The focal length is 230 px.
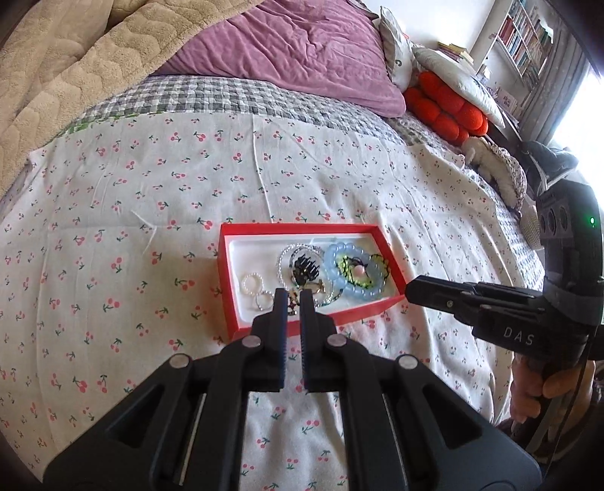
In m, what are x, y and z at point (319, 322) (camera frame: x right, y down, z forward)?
(0.011, 0.035, 0.091)

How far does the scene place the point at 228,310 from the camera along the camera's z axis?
6.89 inches

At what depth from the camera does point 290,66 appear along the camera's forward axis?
1.558 feet

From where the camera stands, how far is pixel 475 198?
43.1 cm

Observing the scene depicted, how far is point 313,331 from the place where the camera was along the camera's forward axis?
0.277 feet

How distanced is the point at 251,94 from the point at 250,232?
323 millimetres

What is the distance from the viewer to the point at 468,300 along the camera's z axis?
10.8 cm

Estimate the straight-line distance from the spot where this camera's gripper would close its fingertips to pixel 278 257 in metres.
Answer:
0.084

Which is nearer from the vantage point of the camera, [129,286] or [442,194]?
[129,286]

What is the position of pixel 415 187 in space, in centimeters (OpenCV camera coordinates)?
(26.3, -10.7, 43.5)

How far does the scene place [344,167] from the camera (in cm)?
39.0

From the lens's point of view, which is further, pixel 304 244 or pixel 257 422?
pixel 304 244

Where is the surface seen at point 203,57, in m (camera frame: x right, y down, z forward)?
(-0.200, -0.408, 0.381)

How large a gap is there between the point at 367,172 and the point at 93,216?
0.436 metres

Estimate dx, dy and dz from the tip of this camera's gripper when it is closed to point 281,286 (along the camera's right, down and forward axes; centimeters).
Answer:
(-0.8, 0.7, 6.6)

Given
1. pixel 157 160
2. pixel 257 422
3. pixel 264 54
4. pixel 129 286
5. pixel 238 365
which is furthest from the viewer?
pixel 264 54

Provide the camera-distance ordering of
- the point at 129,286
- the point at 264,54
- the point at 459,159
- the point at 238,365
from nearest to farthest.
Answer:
the point at 238,365
the point at 129,286
the point at 264,54
the point at 459,159

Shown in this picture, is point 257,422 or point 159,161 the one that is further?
point 159,161

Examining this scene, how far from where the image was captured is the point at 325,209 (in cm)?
31.4

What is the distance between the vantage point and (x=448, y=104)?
0.632 meters

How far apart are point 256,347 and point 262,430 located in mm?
143

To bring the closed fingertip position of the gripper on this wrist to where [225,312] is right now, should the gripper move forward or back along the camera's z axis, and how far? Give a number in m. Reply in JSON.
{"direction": "forward", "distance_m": 0.064}

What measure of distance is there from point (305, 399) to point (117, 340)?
0.578ft

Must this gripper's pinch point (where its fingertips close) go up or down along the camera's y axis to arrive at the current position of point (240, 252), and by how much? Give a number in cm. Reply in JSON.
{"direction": "up", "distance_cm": 2.2}

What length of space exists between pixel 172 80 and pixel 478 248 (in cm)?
74.6

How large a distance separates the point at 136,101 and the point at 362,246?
1.390 ft

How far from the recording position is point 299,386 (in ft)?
0.591
